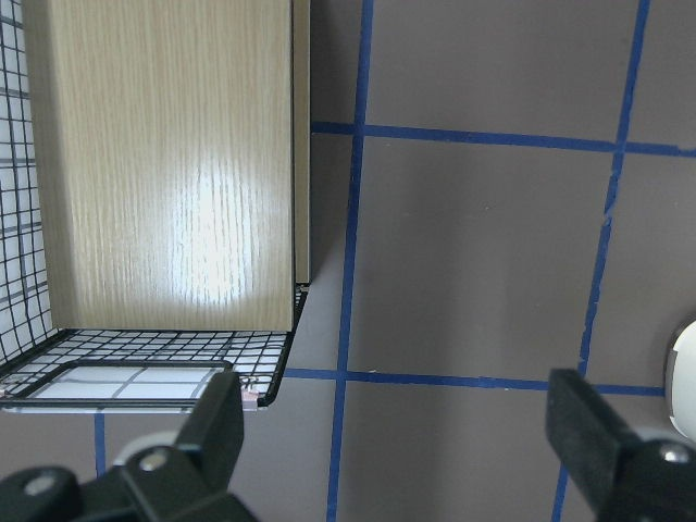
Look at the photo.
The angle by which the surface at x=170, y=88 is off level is 5 degrees.
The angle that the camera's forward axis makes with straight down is 7 degrees.
